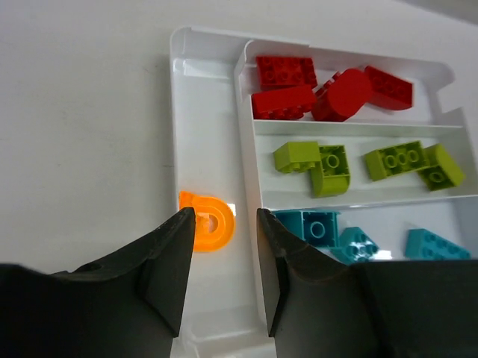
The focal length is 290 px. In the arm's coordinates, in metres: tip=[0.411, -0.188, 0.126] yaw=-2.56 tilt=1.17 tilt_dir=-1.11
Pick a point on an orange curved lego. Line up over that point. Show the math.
Orange curved lego: at (210, 208)
Going straight down, the gripper lands at: (199, 233)
Error right in the image ≈ 0.008 m
Error up in the image ≈ 0.022 m
Image right, in the arm's axes = (cos(yaw), sin(yaw)) = (cos(-2.56), sin(-2.56)) = (-0.836, -0.549)
Image up, in the arm's axes = (-sin(yaw), cos(yaw)) = (0.549, -0.836)
Move = error right × image right + error up × image up = 0.008 × (-0.836, -0.549) + 0.022 × (0.549, -0.836) = (0.005, -0.023) m
Target = tip + move = (0.411, -0.188) + (0.005, -0.023) = (0.416, -0.211) m
Length of the move = √(0.005² + (-0.023)²) = 0.024 m
Lined up already (within 0.02 m)? 0.024 ≥ 0.02, so no
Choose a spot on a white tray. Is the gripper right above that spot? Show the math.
White tray: at (213, 67)
Going straight down, the gripper lands at: (199, 233)
Error right in the image ≈ 0.008 m
Error up in the image ≈ 0.166 m
Image right, in the arm's axes = (cos(yaw), sin(yaw)) = (cos(-2.56), sin(-2.56)) = (-0.836, -0.549)
Image up, in the arm's axes = (-sin(yaw), cos(yaw)) = (0.549, -0.836)
Move = error right × image right + error up × image up = 0.008 × (-0.836, -0.549) + 0.166 × (0.549, -0.836) = (0.084, -0.143) m
Target = tip + move = (0.411, -0.188) + (0.084, -0.143) = (0.495, -0.331) m
Length of the move = √(0.084² + (-0.143)²) = 0.166 m
Lined up (within 0.02 m)? 0.166 ≥ 0.02, so no
